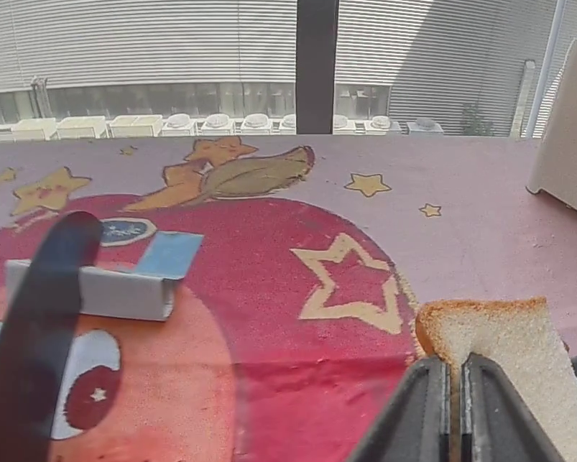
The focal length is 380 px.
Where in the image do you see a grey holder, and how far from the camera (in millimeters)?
(112, 291), 236 millimeters

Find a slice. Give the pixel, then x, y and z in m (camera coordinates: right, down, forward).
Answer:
(500,353), at (0.051, 0.033, 0.084)

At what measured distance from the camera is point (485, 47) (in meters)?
0.63

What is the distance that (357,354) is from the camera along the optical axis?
0.21 meters

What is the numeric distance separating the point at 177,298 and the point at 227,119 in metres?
0.62

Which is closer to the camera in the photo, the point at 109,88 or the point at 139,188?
the point at 139,188

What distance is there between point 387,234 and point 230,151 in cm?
21.0

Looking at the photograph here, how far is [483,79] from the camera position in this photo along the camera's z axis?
0.67 m

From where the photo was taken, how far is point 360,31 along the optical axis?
25.64 inches

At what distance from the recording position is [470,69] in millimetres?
664

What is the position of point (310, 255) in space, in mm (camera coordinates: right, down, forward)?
(15, 18, 283)

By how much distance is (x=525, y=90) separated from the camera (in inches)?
26.49

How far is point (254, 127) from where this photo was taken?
2.671ft

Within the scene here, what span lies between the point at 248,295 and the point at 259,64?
60.2cm

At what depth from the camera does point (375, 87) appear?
0.71m

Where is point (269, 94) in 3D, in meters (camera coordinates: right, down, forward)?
(-0.050, -0.275, 0.771)

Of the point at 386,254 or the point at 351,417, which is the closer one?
the point at 351,417

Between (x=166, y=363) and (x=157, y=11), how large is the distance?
70.6 centimetres

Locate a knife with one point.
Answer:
(42,339)

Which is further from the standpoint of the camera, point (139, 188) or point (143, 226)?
point (139, 188)
